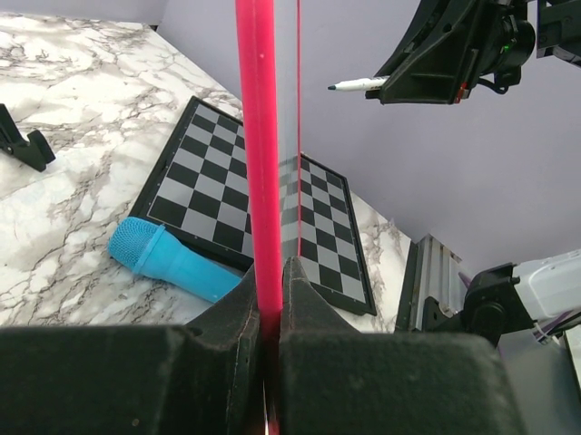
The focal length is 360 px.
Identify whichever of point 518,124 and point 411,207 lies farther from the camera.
point 411,207
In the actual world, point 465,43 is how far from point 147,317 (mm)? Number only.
368
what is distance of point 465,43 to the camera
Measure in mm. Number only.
308
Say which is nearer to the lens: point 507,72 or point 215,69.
point 507,72
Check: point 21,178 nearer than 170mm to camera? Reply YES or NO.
NO
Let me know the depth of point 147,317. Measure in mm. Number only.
311
